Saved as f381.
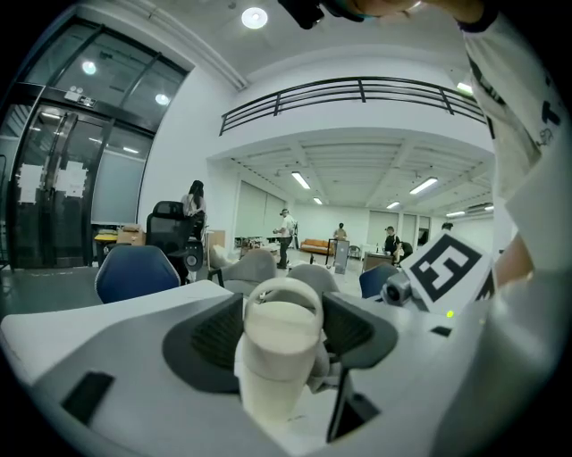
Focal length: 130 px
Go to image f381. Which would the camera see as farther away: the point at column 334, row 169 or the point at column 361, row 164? The point at column 334, row 169.
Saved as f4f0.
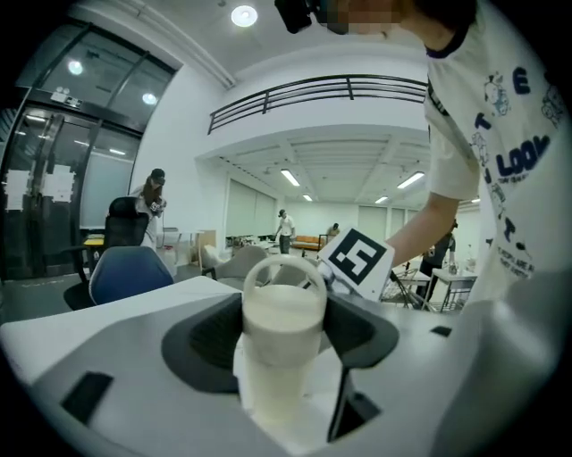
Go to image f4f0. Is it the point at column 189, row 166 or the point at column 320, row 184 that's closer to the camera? The point at column 189, row 166.
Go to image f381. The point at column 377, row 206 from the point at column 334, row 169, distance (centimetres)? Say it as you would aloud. Three hundred forty-two centimetres.
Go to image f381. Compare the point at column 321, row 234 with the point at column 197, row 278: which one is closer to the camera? The point at column 197, row 278.
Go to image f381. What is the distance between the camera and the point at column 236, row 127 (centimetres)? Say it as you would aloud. Two hundred forty-four centimetres.
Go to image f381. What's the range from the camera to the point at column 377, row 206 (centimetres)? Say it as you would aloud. Five hundred ten centimetres.
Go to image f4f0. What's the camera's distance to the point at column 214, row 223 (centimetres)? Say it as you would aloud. Three hundred twenty-four centimetres.
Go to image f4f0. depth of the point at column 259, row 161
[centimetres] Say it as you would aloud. Three hundred twenty-four centimetres.
